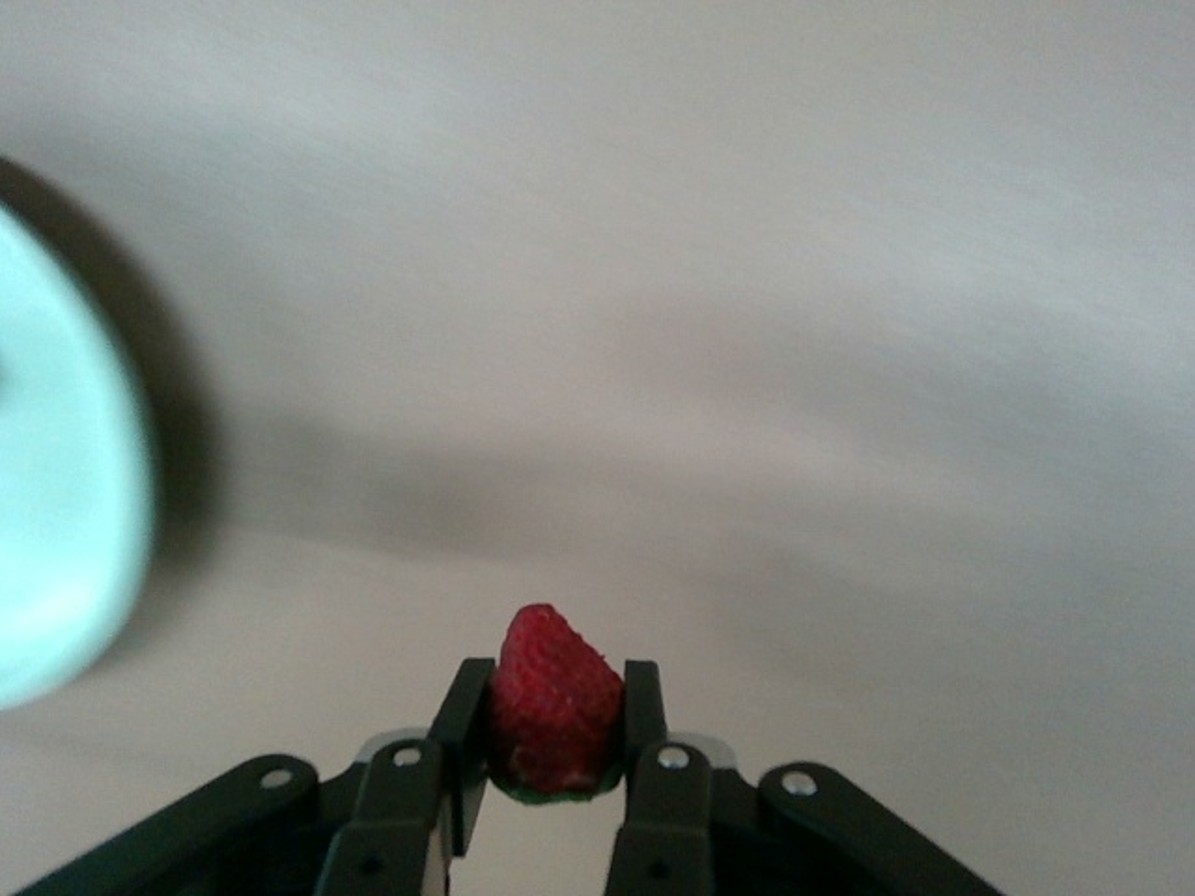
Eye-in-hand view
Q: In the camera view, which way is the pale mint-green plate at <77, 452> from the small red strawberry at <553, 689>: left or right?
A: left
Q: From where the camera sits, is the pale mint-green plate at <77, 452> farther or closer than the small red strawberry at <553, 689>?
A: farther
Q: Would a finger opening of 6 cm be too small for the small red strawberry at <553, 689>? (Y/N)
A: N
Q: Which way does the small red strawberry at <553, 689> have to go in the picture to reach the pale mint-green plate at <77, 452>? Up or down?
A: up
